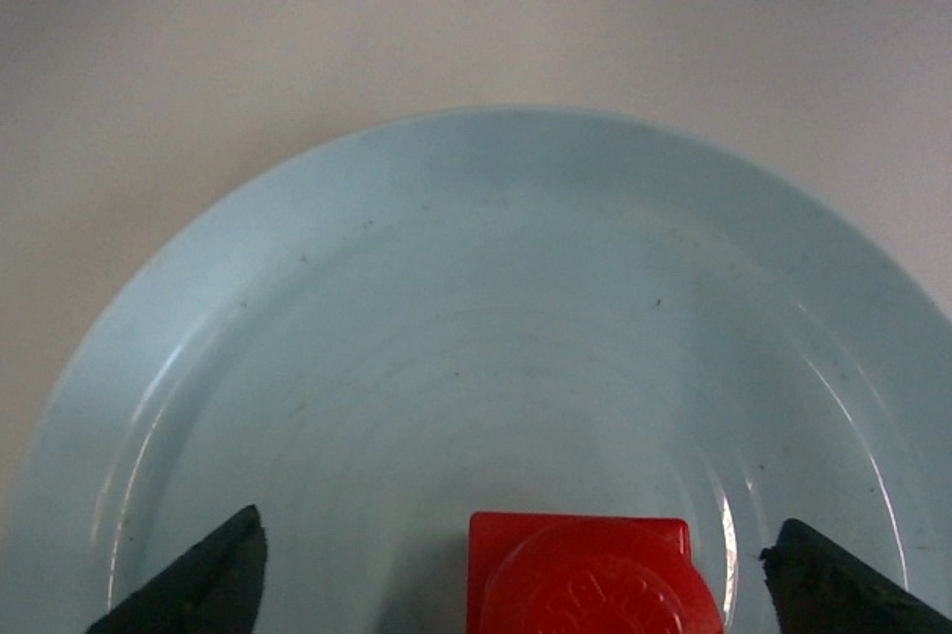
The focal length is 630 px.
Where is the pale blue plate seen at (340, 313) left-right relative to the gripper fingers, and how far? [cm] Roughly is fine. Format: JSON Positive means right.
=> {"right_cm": -4}
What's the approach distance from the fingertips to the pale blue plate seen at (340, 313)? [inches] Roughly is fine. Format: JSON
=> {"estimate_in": 2}
